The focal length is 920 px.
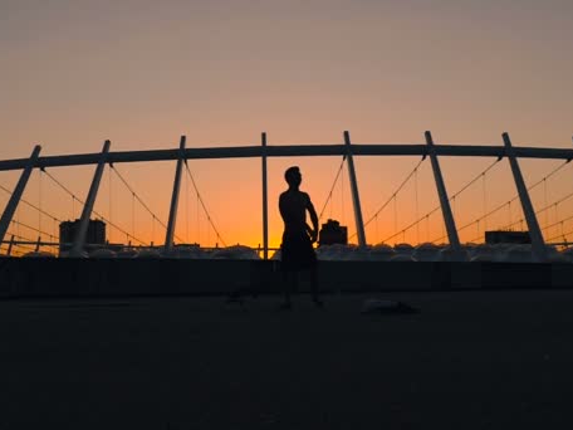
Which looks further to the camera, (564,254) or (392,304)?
(564,254)

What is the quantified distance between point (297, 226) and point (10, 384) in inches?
292

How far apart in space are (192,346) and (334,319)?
109 inches

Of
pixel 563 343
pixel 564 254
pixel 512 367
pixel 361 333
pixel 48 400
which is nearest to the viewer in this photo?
pixel 48 400

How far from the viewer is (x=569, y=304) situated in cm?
1075

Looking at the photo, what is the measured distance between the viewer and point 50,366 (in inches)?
195

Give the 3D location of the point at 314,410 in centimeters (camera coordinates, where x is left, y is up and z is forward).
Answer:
(-10, -71, 337)

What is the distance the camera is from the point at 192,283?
1829 centimetres

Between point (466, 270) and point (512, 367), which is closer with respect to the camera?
point (512, 367)

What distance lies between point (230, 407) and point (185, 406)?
175 millimetres

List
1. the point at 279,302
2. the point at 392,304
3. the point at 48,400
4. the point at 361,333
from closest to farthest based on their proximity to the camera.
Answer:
1. the point at 48,400
2. the point at 361,333
3. the point at 392,304
4. the point at 279,302

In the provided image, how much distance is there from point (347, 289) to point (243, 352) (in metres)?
13.5

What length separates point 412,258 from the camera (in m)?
40.0

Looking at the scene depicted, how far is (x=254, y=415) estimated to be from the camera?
3.29 m

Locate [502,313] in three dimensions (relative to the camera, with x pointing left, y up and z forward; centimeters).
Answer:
(-213, -98, 910)

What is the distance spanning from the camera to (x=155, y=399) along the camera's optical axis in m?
3.68

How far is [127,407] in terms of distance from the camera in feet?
11.4

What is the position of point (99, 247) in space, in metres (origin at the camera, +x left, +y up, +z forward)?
(10.99, -1.89, 54.77)

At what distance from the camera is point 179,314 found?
9.85 m

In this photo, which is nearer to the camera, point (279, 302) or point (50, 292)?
point (279, 302)

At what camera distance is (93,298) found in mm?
16422

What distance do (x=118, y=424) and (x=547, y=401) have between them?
157 cm

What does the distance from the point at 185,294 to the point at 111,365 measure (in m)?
12.7
